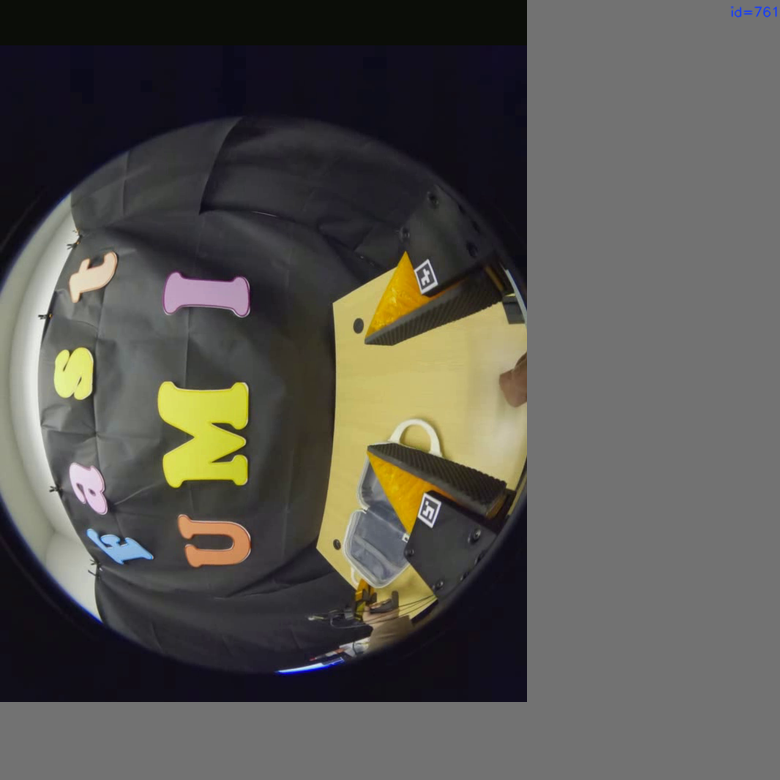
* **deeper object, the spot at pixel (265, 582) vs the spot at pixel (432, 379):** The spot at pixel (265, 582).
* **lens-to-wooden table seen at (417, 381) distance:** 19.2 inches.
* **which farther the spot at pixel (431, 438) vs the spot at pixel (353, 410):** The spot at pixel (353, 410).
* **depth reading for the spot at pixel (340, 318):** 34.2 inches.
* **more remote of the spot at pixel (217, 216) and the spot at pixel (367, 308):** The spot at pixel (217, 216).
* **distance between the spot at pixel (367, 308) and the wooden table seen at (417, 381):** 12.6 inches.
